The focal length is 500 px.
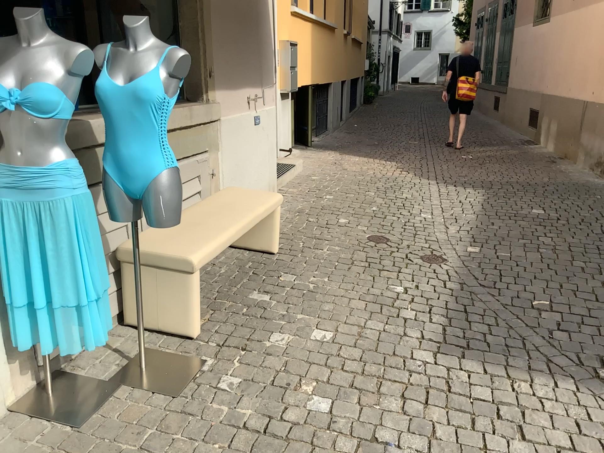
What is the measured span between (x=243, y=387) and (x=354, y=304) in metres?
1.05

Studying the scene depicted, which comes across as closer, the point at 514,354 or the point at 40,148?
the point at 40,148

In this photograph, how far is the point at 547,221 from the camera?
16.0 feet

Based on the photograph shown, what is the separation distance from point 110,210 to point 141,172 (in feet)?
1.22

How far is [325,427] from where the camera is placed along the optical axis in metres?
2.08

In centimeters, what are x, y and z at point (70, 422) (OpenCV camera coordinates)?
(-91, 78, 201)

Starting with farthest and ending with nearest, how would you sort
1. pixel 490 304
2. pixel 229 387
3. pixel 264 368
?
pixel 490 304 > pixel 264 368 > pixel 229 387

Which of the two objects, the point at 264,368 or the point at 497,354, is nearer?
the point at 264,368

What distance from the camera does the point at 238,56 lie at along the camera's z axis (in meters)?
3.92

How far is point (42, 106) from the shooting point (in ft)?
5.53

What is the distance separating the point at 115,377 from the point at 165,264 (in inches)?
23.0

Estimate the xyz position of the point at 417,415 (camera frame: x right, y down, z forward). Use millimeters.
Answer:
(526, 822, 2189)

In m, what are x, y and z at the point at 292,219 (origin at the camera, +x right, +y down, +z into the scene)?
(-0.04, -0.07, 4.64)

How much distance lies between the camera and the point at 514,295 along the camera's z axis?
3359 mm

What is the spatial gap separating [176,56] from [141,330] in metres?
1.37

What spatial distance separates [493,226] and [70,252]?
3.91 meters

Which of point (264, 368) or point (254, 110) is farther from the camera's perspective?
point (254, 110)

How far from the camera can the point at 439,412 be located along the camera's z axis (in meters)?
2.21

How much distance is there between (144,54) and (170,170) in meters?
0.45

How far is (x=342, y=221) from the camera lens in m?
4.65

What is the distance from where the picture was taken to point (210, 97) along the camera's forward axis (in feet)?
11.5

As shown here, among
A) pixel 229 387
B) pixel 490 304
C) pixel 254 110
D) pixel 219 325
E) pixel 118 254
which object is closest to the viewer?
pixel 229 387

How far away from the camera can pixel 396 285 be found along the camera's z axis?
3.43 m
